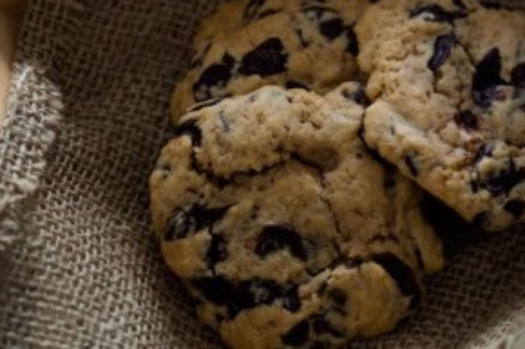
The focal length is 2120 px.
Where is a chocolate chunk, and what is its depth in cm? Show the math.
Pixel: (245, 293)
Edge pixels: (192, 284), (299, 299)
Apparent span = √((299 - 192)² + (299 - 284)²) = 108 px
Actual span ≈ 3.1 cm
Distance = focal length × actual span / apparent span = 2120 × 3.1 / 108 = 60.9 cm
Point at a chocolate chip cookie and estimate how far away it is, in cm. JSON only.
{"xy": [480, 105], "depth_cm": 62.9}
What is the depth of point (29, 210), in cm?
62.1
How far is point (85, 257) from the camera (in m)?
0.629
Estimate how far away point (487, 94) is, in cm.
63.1
